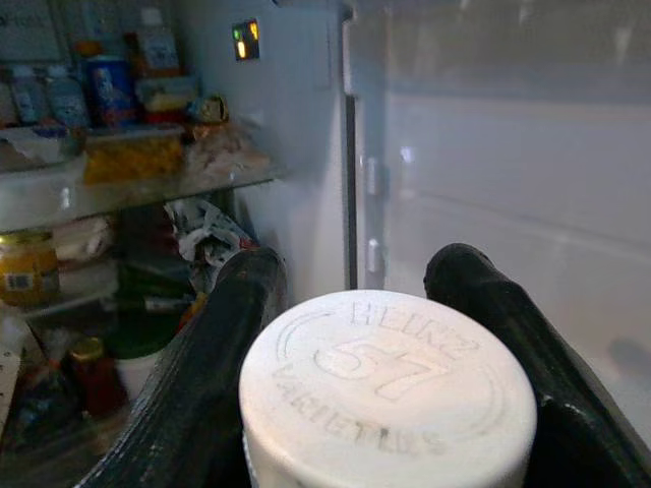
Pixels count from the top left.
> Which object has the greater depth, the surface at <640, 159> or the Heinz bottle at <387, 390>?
The surface at <640, 159>
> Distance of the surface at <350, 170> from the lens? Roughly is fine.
About 43 centimeters
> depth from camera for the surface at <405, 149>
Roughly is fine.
About 36 centimeters
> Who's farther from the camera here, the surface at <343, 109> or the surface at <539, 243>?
The surface at <343, 109>
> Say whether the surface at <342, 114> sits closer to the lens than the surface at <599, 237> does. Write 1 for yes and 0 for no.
0
